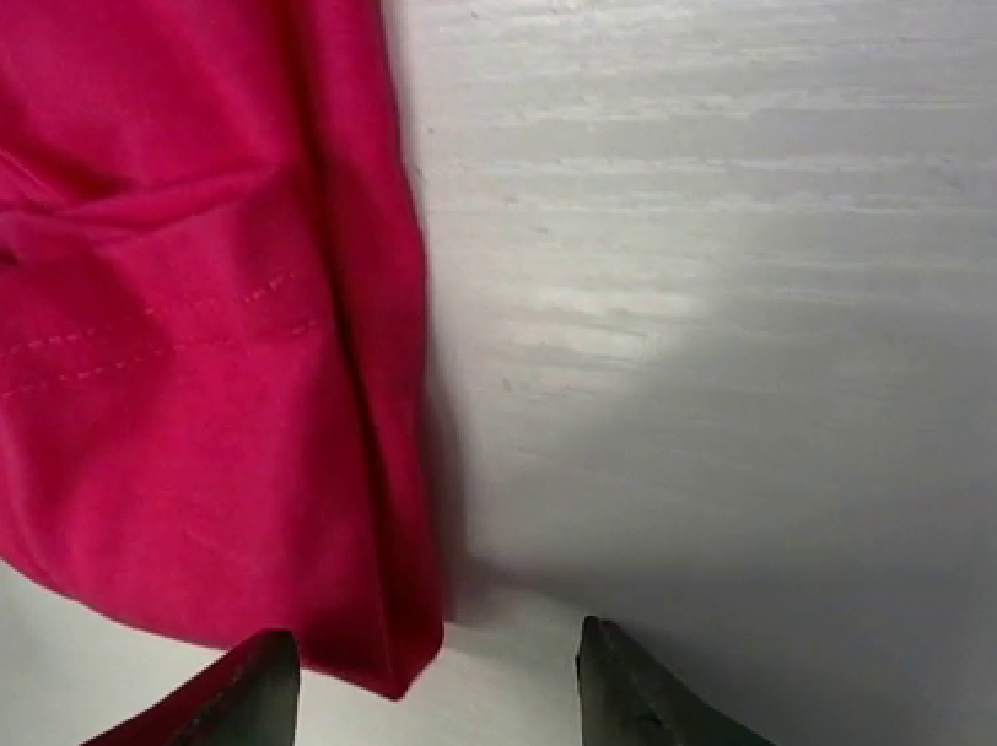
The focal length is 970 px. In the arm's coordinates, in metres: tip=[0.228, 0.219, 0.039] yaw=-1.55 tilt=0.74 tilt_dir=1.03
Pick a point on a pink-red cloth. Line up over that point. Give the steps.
Pink-red cloth: at (82, 195)
Where the gripper would land: (495, 601)
Offset right in the picture ≈ -0.070 m
Offset up in the picture ≈ 0.060 m
Picture right, in the arm's axes = (cos(yaw), sin(yaw)) = (cos(-1.55), sin(-1.55)) = (0.021, -1.000)
Picture up, in the arm's axes = (-sin(yaw), cos(yaw)) = (1.000, 0.021)
Move = offset right · picture right + offset up · picture up = -0.070 · (0.021, -1.000) + 0.060 · (1.000, 0.021) = (0.059, 0.071) m
Target = tip + move = (0.228, 0.219) + (0.059, 0.071) = (0.287, 0.290) m
Distance to move = √(0.059² + 0.071²) = 0.092 m
Already lined up (within 0.02 m)? 0.092 ≥ 0.02, so no
